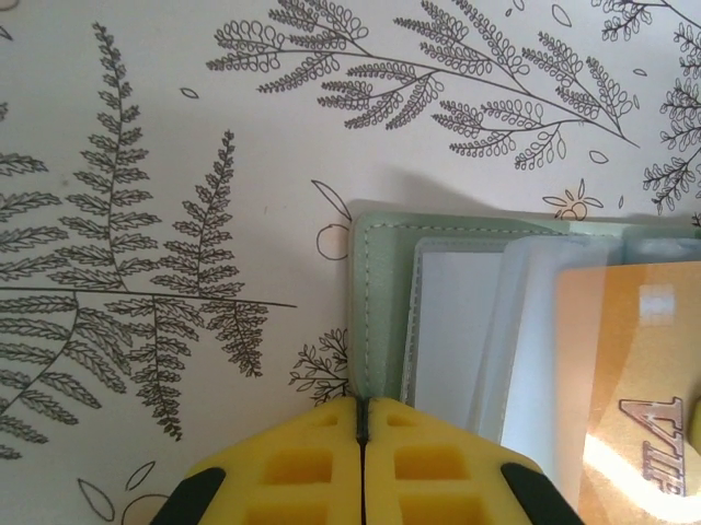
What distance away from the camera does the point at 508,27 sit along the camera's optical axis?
102mm

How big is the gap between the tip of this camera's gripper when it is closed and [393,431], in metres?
0.021

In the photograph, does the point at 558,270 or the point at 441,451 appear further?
the point at 558,270

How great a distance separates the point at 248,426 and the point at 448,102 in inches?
3.32

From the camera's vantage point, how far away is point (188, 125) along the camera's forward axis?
82 mm

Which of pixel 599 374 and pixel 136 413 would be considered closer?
pixel 136 413

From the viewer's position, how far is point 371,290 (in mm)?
95

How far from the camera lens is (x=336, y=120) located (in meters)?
0.091

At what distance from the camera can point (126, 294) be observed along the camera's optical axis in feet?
0.263

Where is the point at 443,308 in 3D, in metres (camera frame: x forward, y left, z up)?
(0.099, -0.021, -0.011)

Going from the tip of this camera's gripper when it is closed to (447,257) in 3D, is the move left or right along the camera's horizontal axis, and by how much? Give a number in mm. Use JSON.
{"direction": "right", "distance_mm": 20}

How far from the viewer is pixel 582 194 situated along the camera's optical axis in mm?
112

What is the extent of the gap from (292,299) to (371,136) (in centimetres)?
3.9

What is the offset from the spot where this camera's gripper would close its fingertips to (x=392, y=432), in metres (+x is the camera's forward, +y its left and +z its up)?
(-0.020, -0.005, 0.005)

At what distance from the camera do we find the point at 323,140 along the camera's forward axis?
90 millimetres

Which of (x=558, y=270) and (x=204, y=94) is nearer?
(x=204, y=94)

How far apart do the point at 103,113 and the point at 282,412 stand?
0.068m

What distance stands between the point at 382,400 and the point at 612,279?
0.219 ft

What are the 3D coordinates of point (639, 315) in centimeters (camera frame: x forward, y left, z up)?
(10.6, -7.2, -1.3)

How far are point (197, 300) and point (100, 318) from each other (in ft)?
0.058

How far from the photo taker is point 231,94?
0.275 feet

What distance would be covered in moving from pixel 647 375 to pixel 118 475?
0.405 feet

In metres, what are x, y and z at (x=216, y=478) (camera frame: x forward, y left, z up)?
(0.060, 0.020, -0.031)

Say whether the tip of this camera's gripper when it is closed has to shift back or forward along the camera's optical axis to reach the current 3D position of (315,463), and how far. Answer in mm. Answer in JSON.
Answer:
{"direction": "back", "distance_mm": 23}

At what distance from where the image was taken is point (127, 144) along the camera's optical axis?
79mm
